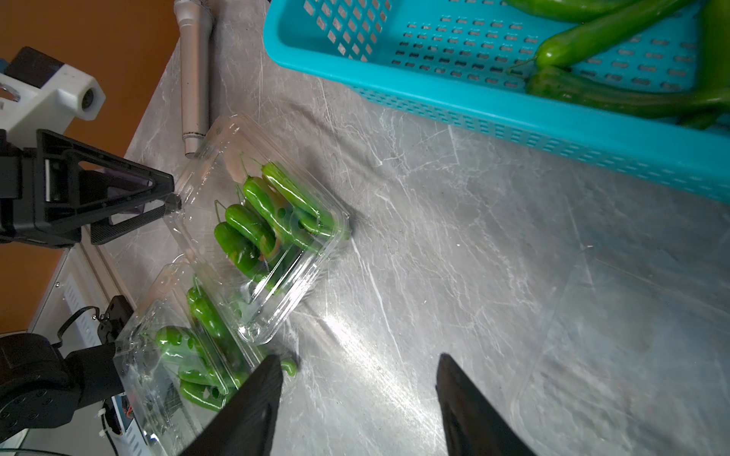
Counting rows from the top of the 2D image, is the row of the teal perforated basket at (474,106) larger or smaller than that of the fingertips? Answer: smaller
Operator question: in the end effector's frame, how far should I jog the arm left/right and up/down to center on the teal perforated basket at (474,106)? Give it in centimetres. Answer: 5.3 centimetres right / 8.0 centimetres up
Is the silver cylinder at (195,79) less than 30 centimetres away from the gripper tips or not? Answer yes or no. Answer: no
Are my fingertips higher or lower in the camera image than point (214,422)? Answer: higher
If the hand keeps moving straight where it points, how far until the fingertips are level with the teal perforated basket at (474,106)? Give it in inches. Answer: 2.6 inches
